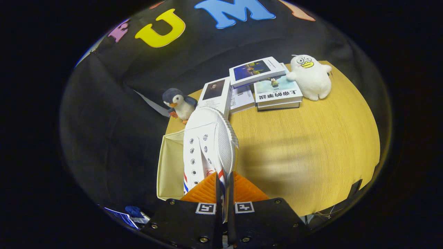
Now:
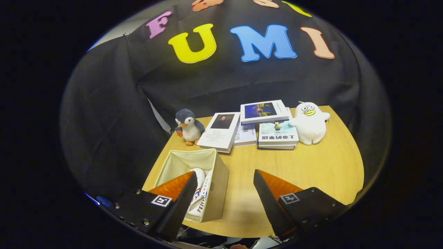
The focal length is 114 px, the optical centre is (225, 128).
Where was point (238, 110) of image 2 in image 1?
[227, 74]
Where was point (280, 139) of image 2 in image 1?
[281, 96]
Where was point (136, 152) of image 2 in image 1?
[143, 146]
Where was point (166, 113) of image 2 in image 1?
[159, 99]
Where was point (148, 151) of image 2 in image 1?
[154, 141]
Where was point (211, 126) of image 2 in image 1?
[203, 98]
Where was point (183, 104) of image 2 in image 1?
[171, 85]
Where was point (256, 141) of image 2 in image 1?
[254, 103]
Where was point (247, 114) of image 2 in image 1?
[238, 76]
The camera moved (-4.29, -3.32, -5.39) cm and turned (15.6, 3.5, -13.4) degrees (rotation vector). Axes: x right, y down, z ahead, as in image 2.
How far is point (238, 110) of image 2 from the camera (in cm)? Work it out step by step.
Same point in image 1: (227, 74)
Lens distortion: too large to triangulate
Estimated depth ≈ 87.3 cm
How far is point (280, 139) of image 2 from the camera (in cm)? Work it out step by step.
Same point in image 1: (281, 96)
Lens distortion: too large to triangulate
Estimated depth ≈ 42.3 cm
